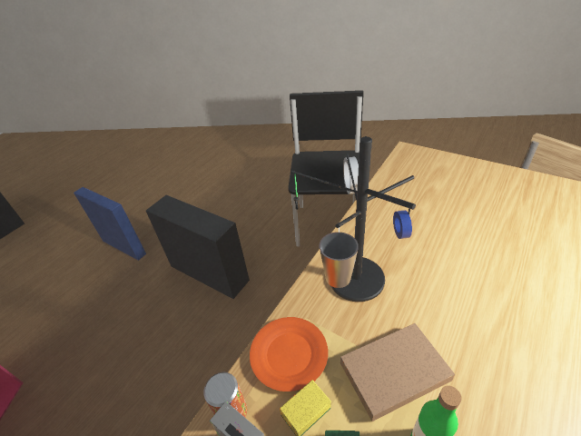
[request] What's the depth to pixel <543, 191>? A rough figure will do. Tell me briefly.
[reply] About 4 feet from the camera.
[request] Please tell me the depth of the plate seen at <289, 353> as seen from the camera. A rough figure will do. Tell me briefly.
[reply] Maybe 3 feet.
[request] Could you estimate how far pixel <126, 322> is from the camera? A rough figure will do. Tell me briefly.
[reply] Close to 7 feet.
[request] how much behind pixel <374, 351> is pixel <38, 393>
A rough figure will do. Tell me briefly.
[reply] Just about 3 feet.
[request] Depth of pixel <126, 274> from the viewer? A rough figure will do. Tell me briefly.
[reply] About 8 feet.
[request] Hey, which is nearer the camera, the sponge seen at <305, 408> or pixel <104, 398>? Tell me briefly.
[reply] the sponge seen at <305, 408>
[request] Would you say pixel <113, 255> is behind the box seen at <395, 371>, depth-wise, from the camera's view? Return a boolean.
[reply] True
